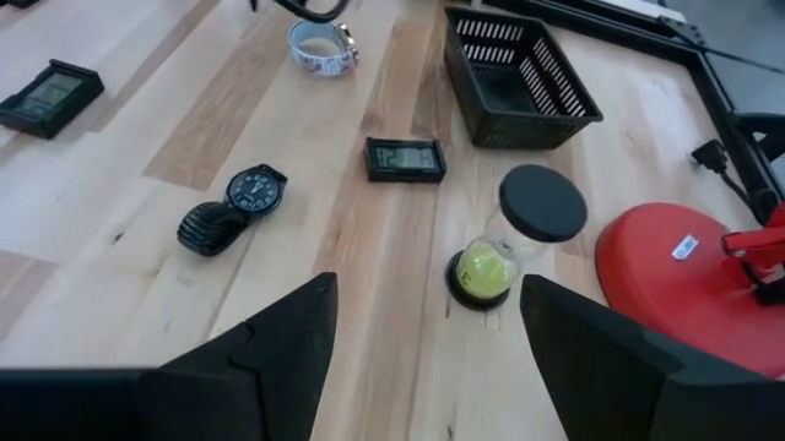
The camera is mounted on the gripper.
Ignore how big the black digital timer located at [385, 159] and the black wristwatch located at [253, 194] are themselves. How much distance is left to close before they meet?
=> About 6.3 cm
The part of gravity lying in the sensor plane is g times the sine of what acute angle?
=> About 36°
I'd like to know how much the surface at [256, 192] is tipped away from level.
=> About 10°
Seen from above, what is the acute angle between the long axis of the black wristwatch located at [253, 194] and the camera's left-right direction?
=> About 60°
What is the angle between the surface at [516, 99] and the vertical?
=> About 88°
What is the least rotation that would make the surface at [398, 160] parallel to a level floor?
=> About 2°
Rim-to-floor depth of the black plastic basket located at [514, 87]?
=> About 4.9 cm
